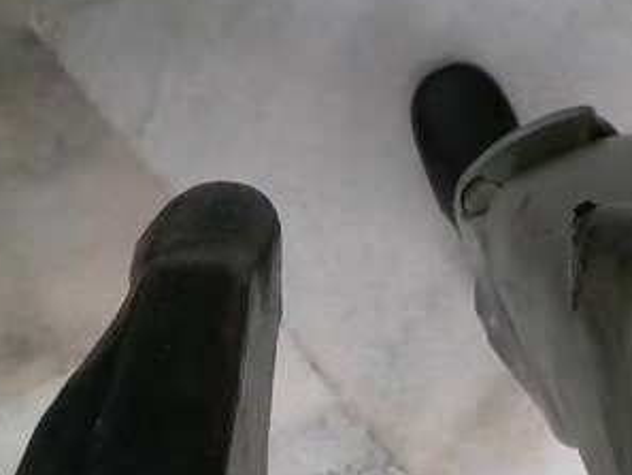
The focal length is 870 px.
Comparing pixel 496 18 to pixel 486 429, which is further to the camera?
pixel 486 429

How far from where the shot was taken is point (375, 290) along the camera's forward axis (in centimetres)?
63.4

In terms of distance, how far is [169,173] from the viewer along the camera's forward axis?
62.3 centimetres

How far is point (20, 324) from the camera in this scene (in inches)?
26.07

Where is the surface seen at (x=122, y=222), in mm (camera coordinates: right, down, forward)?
(-139, -12, 635)

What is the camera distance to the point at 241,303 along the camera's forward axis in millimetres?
72

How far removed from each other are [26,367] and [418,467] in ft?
0.991

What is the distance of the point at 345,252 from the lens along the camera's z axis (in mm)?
629

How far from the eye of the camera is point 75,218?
0.637 m

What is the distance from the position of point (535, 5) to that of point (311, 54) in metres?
0.158

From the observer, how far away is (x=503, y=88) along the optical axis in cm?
59.1

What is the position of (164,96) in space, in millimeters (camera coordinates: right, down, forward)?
(-106, -100, 609)

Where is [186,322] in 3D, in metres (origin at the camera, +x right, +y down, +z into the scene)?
(-0.010, 0.006, 0.069)

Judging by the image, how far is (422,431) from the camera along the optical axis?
2.158ft

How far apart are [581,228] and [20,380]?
2.088ft

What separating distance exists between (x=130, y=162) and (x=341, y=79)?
162mm

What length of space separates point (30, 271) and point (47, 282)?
15mm

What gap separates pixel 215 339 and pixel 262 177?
0.553m

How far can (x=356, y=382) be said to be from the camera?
0.653 metres
